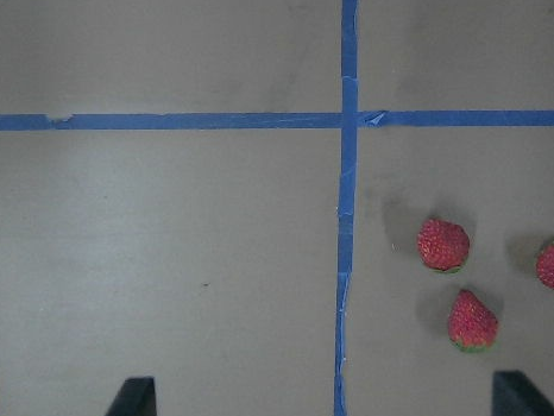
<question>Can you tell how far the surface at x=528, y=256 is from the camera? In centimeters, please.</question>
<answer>36.9 cm</answer>
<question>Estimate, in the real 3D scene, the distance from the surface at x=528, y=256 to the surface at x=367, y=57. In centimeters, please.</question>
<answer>17.0 cm</answer>
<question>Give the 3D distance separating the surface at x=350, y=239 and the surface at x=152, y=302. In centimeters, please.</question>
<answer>13.8 cm</answer>
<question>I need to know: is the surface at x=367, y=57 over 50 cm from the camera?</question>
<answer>no</answer>
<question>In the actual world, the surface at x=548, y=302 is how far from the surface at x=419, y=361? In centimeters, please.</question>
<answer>9.7 cm</answer>
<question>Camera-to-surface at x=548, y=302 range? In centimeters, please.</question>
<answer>37.7 cm</answer>
